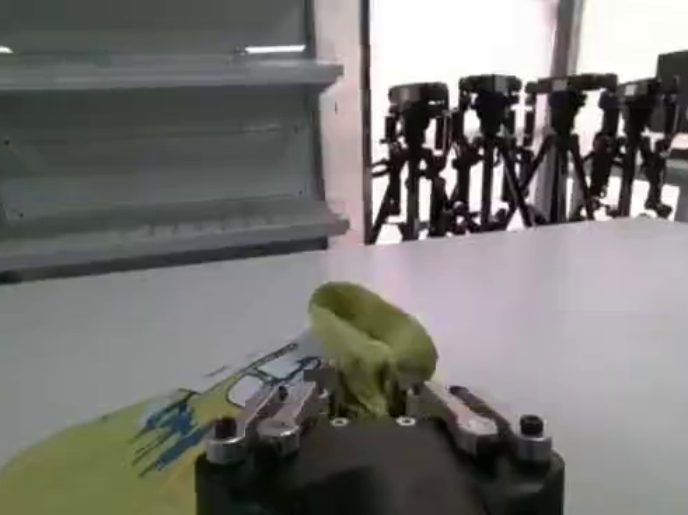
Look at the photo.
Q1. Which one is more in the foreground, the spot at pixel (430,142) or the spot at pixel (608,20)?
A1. The spot at pixel (430,142)

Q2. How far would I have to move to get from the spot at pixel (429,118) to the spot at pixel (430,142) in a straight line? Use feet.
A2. 0.3 feet

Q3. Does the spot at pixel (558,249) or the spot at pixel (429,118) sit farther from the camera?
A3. The spot at pixel (429,118)

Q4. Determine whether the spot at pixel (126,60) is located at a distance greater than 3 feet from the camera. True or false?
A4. True

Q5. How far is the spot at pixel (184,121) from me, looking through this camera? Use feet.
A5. 4.3 feet

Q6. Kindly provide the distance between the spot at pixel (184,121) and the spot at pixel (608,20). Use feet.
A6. 5.6 feet

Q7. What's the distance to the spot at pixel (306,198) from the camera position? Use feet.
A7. 4.7 feet

